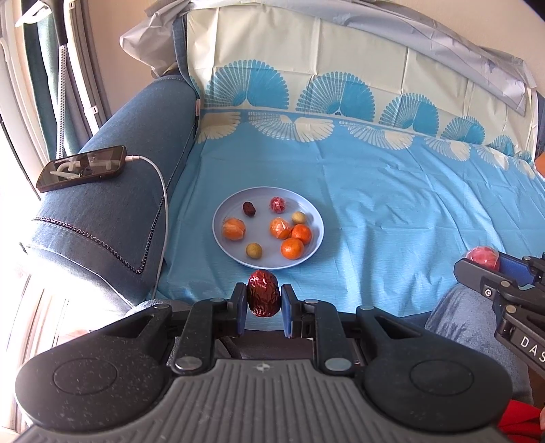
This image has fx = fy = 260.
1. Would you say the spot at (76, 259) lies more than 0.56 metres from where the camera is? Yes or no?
no
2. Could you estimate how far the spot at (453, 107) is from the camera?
around 0.737 metres
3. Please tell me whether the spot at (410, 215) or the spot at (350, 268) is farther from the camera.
the spot at (410, 215)
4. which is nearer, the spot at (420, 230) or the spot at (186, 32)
the spot at (420, 230)
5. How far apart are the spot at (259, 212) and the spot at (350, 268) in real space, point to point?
around 0.203 metres
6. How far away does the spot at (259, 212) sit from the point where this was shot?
around 0.497 metres
